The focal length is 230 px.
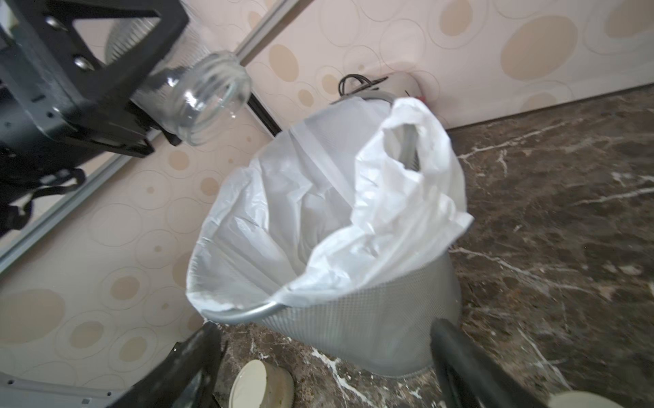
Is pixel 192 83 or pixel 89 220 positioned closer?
pixel 192 83

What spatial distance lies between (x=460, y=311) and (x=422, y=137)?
0.264m

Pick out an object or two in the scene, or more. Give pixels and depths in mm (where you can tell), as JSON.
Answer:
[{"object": "clear glass jar", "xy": [199, 102]}, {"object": "grey bin", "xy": [353, 329], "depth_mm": 210}, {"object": "loose cream lid", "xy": [261, 386], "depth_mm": 347}]

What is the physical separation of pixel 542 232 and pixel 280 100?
77.8 cm

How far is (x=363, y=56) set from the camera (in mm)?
580

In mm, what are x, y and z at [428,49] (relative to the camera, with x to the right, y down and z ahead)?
(227, -317, 507)

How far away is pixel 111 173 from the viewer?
0.569 meters

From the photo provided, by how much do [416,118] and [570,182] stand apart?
367mm

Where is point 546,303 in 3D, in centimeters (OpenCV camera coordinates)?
(27.0, 11.5, 27.9)

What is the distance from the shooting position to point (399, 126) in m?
0.152

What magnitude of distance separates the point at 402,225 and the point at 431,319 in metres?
0.185

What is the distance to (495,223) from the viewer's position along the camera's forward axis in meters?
0.373

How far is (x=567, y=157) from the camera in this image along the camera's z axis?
0.370 m

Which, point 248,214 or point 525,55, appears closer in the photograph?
point 248,214

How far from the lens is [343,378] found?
0.360m

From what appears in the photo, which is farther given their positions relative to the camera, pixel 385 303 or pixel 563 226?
pixel 563 226

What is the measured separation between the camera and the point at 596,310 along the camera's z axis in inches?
9.97

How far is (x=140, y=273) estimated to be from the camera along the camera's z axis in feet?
2.059
